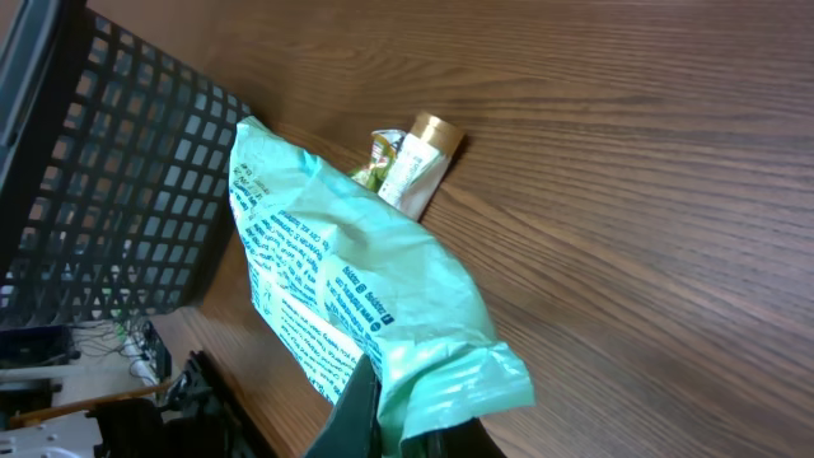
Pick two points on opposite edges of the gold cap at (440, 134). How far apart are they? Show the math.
Actual size ≈ 4.4 cm
Edges: (416, 120), (457, 145)
Apparent size = sqrt((457 - 416)^2 + (145 - 120)^2) = 48 px
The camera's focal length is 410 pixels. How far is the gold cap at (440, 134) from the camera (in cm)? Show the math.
Distance = focal length * actual size / apparent size = 410 * 4.4 / 48 = 37.6 cm
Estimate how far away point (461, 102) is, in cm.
42.4
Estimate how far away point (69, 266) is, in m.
0.479
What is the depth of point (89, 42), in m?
0.407
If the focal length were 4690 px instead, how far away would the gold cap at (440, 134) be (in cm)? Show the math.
Distance = focal length * actual size / apparent size = 4690 * 4.4 / 48 = 429.9 cm
